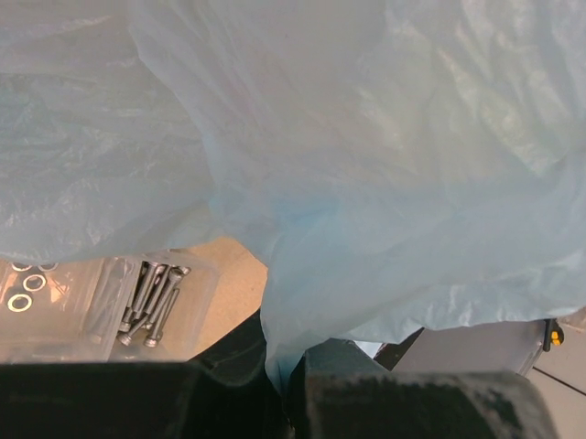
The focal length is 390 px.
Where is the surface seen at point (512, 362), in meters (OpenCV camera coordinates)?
(0.418, 0.273, 0.715)

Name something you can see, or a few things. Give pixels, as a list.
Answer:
- bag film (400, 145)

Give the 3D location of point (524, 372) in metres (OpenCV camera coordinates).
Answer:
(0.482, 0.319, 0.779)

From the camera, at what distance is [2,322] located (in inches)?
7.76

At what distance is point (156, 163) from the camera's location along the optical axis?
0.597 ft

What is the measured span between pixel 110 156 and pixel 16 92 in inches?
1.64

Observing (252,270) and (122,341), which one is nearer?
(122,341)

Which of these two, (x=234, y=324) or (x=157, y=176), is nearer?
(x=157, y=176)

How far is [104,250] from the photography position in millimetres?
199

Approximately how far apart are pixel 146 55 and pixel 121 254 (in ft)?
0.320

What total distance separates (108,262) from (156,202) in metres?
0.053

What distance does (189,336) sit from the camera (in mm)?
264

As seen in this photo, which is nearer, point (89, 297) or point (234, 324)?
point (89, 297)

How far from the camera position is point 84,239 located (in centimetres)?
19.2

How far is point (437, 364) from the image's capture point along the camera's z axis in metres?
0.504

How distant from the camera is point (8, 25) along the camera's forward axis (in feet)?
0.534

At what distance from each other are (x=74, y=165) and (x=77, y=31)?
0.056m

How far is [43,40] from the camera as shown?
168mm
